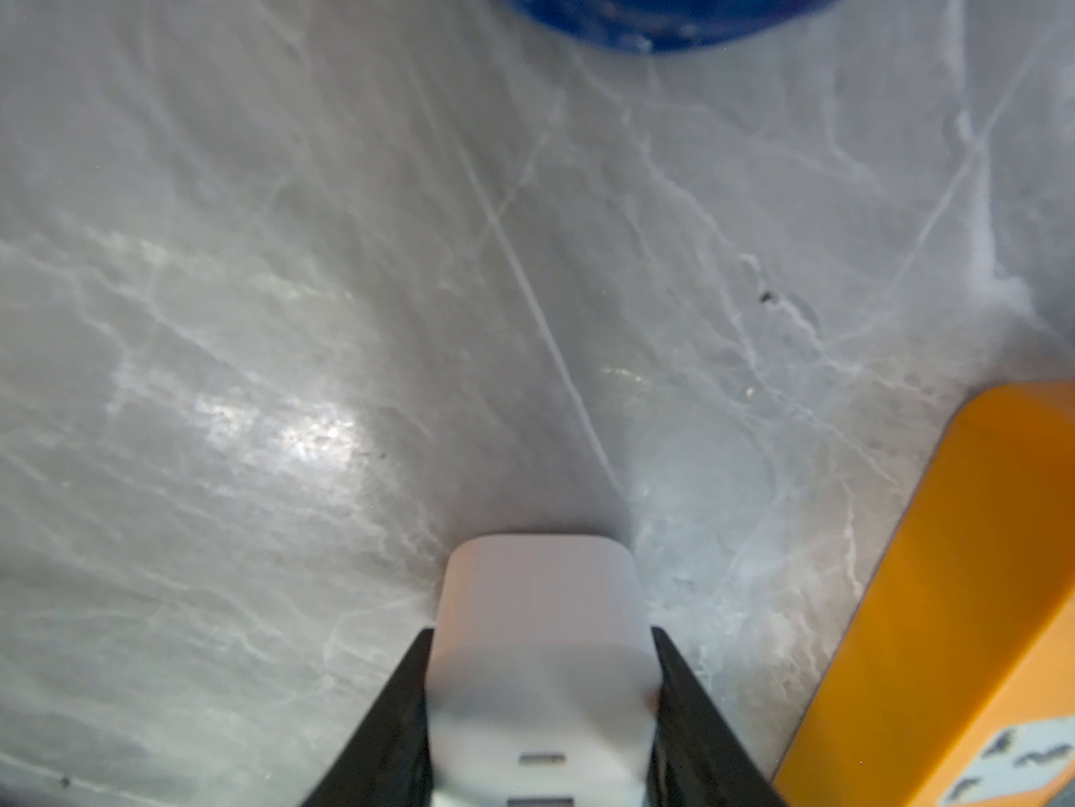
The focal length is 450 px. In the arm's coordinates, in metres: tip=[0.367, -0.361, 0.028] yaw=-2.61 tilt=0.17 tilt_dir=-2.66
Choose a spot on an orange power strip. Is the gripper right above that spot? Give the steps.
Orange power strip: at (1031, 593)
Spot straight below the gripper: (545, 652)
Error right in the image: about 0.090 m
Error up in the image: about 0.019 m
Image right, in the arm's axes = (cos(yaw), sin(yaw)) = (cos(-2.61), sin(-2.61)) = (-0.862, -0.507)
Image up, in the arm's axes = (-sin(yaw), cos(yaw)) = (0.507, -0.862)
Move = error right * image right + error up * image up = 0.090 * (-0.862, -0.507) + 0.019 * (0.507, -0.862) = (-0.068, -0.062) m
Target = tip + move = (0.367, -0.361) + (-0.068, -0.062) = (0.299, -0.423) m
Length of the move = sqrt((-0.068)^2 + (-0.062)^2) = 0.092 m
Lined up (within 0.02 m)? 0.092 >= 0.02, so no
